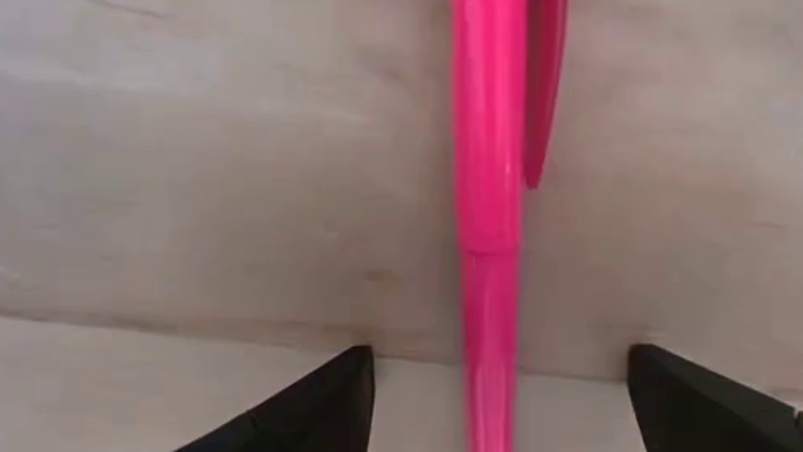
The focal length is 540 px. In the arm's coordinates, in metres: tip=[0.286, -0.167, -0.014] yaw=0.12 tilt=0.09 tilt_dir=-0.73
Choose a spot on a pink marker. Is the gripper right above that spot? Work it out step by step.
Pink marker: at (488, 276)
Going straight down, the gripper lands at: (509, 373)
Error right in the picture ≈ -0.005 m
Error up in the picture ≈ 0.024 m
Picture right, in the arm's axes = (cos(yaw), sin(yaw)) = (cos(0.12), sin(0.12)) = (0.993, 0.120)
Picture up, in the arm's axes = (-sin(yaw), cos(yaw)) = (-0.120, 0.993)
Move = error right × picture right + error up × picture up = -0.005 × (0.993, 0.120) + 0.024 × (-0.120, 0.993) = (-0.008, 0.023) m
Goal = tip + move = (0.286, -0.167) + (-0.008, 0.023) = (0.278, -0.144) m
Distance to move = √((-0.008)² + 0.023²) = 0.024 m
Lined up (within 0.02 m)? 0.024 ≥ 0.02, so no
